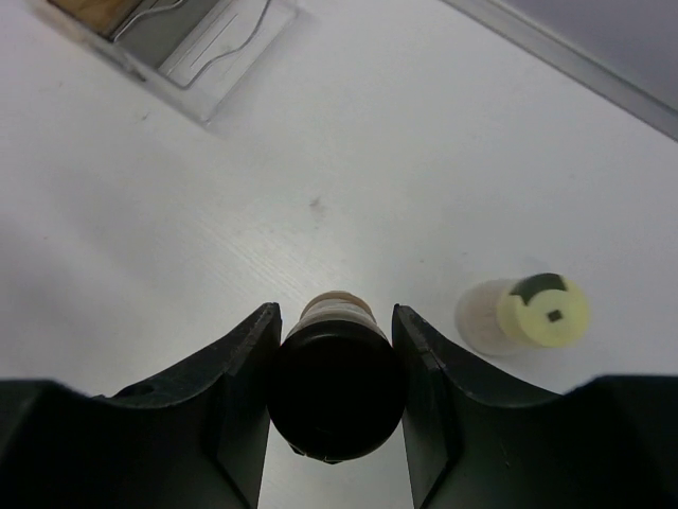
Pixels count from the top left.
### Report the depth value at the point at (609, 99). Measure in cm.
41.5 cm.

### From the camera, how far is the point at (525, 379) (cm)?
35.4 cm.

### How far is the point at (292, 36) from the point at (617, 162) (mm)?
341 mm.

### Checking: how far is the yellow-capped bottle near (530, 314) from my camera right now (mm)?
260 mm.

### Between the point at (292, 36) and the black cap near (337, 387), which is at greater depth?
The point at (292, 36).

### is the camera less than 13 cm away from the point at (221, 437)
Yep.

